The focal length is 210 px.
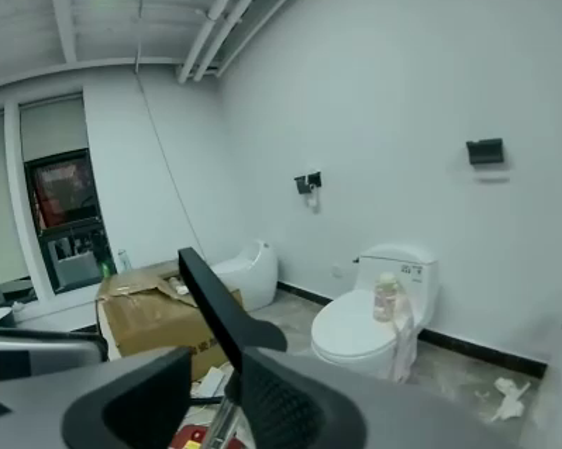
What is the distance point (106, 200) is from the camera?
1536 mm

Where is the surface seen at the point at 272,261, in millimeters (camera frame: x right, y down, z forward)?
(-69, 325, 1894)

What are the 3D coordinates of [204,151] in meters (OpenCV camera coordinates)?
(-0.809, -0.833, 2.201)

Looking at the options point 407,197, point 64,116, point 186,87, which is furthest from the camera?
point 186,87

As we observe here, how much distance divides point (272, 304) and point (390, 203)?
129.3 cm

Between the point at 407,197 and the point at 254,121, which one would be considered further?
the point at 254,121

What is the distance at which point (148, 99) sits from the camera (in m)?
1.806

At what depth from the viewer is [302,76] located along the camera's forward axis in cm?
148.4

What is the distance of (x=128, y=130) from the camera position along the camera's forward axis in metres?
1.681

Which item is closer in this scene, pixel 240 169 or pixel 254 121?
pixel 254 121

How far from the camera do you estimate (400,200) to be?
1.233m

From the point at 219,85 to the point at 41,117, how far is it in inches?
80.69

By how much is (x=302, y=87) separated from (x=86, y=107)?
6.643 feet

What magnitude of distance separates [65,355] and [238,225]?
2407mm

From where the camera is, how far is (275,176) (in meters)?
1.958

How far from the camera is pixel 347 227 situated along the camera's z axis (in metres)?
1.539

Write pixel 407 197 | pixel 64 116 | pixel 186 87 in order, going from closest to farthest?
pixel 407 197 → pixel 64 116 → pixel 186 87

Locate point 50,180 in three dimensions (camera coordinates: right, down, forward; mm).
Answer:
(-2246, -512, 1313)

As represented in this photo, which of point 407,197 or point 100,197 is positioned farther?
point 100,197

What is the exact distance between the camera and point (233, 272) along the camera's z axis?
66.87 inches

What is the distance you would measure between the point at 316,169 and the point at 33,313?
9.323ft

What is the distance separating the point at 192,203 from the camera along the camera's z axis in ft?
6.899

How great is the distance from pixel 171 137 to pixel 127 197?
2.638ft
